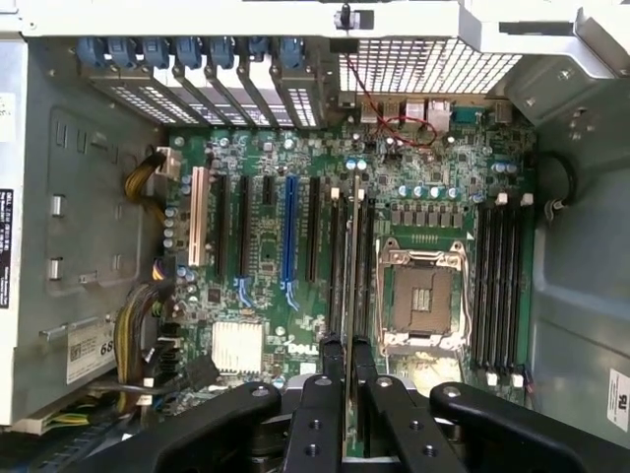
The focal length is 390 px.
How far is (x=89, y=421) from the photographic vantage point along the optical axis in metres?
0.289

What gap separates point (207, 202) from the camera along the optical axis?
34.4 centimetres

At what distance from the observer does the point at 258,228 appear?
0.345 m

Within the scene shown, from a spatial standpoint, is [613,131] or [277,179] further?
[277,179]

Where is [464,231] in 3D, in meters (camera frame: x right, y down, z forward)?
(0.127, -0.008, 0.329)

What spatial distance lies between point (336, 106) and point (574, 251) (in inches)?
8.32

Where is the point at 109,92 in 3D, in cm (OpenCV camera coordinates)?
(-14.0, -10.2, 26.3)

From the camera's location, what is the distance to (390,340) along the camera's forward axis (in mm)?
331

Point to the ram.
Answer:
[348, 256]

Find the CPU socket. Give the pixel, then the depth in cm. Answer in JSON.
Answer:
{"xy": [421, 297], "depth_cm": 33.1}

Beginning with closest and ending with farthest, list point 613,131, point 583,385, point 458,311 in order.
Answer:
point 613,131, point 583,385, point 458,311

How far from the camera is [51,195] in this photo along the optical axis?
0.227 metres

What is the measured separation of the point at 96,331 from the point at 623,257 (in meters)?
0.341

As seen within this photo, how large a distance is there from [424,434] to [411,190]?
10.69 inches

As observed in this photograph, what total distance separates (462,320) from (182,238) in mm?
255

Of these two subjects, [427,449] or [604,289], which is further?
[604,289]

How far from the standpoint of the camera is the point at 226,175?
338 millimetres

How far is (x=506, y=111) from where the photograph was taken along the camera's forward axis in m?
0.303

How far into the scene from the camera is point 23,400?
217 mm
